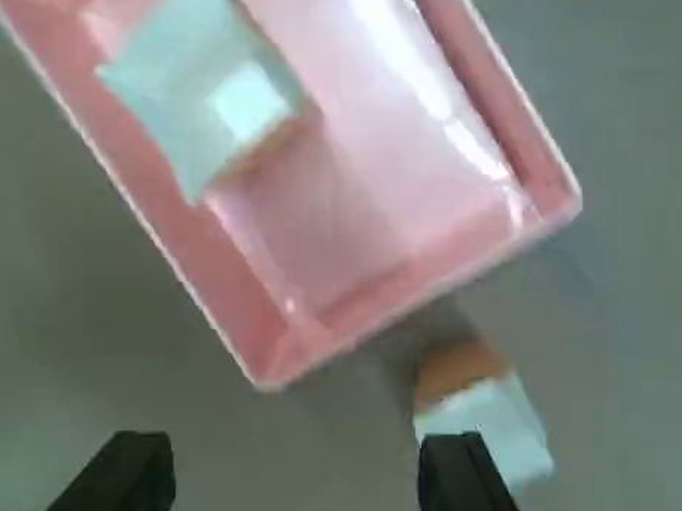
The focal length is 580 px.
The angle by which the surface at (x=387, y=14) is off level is 0 deg.
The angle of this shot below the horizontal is 77 deg.
